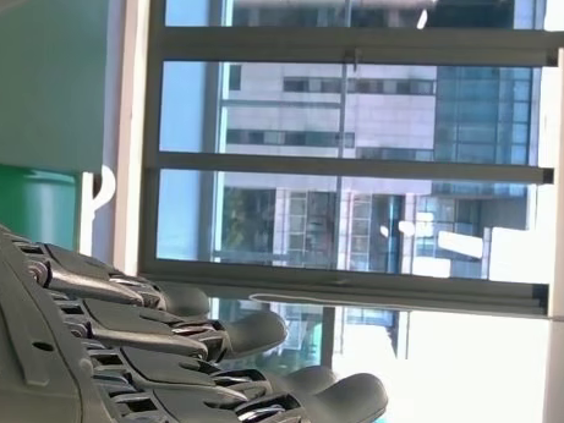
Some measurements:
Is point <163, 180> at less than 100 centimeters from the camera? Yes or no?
No
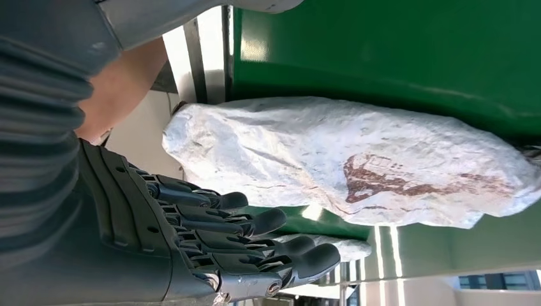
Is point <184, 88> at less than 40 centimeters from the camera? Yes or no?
Yes
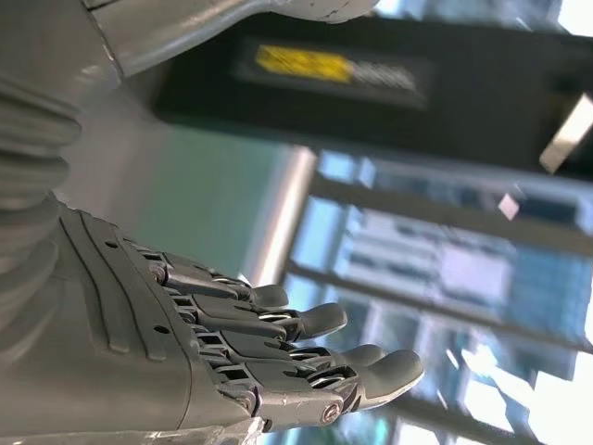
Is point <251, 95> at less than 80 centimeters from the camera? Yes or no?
Yes
